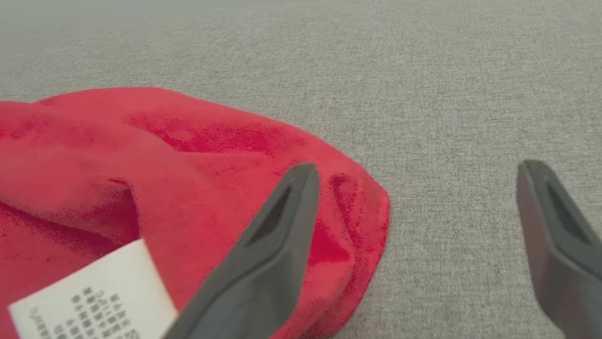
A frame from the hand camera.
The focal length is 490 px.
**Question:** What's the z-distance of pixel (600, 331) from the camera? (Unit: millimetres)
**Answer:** 63 millimetres.

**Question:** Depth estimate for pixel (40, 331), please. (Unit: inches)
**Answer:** 5.0 inches.

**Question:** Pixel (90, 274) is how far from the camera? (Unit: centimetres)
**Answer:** 12.9 centimetres.

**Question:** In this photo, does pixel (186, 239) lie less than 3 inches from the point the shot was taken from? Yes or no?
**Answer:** No.

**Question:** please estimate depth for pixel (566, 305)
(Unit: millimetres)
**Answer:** 74 millimetres.

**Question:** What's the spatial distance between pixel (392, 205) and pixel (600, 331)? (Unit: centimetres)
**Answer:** 12.5 centimetres.

